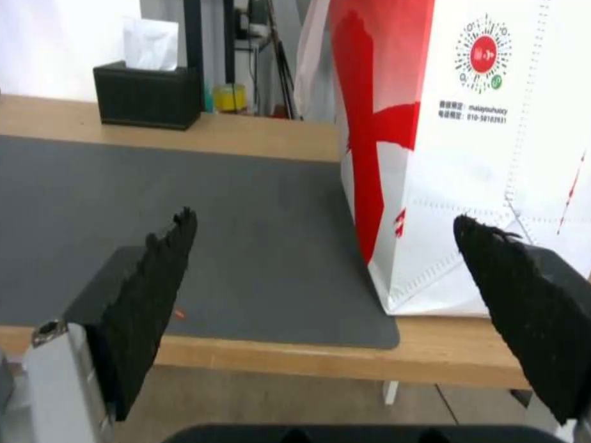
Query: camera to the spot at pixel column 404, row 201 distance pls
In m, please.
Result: The distance between the lens and the spot at pixel column 404, row 201 is 0.267 metres.
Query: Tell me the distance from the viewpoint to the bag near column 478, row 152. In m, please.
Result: The depth of the bag near column 478, row 152 is 0.251 metres.
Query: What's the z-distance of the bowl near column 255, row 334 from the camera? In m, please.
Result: There isn't a bowl in this view.
